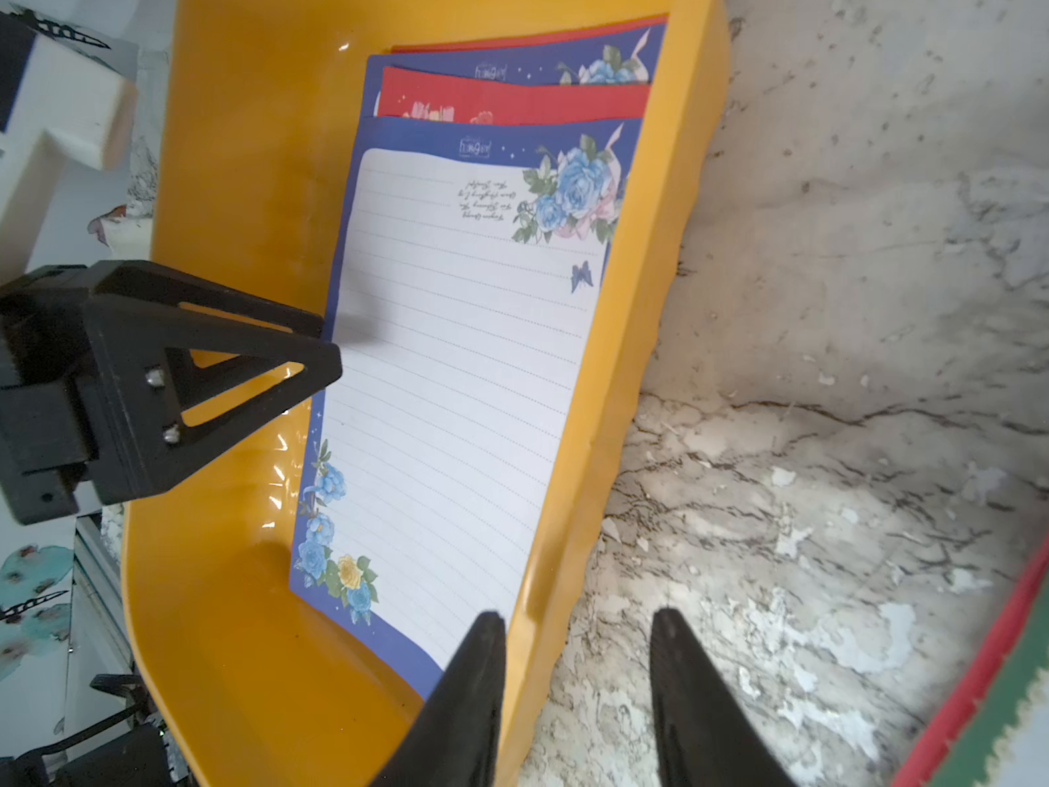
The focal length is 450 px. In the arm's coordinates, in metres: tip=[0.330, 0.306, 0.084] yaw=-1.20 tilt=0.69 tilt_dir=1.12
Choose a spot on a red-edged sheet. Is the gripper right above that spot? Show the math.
Red-edged sheet: pixel (932, 746)
Going straight down, the gripper lands at: (674, 539)
Gap right in the image ≈ 0.072 m
Gap up in the image ≈ -0.039 m
Image right, in the arm's axes = (cos(yaw), sin(yaw)) = (cos(-1.20), sin(-1.20)) = (0.362, -0.932)
Image up, in the arm's axes = (-sin(yaw), cos(yaw)) = (0.932, 0.362)
Move = gap right × image right + gap up × image up = 0.072 × (0.362, -0.932) + (-0.039) × (0.932, 0.362) = (-0.010, -0.081) m
Target = tip + move = (0.330, 0.306) + (-0.010, -0.081) = (0.320, 0.225) m
Distance to move = √((-0.010)² + (-0.081)²) = 0.082 m
Lined up (within 0.02 m)? 0.082 ≥ 0.02, so no
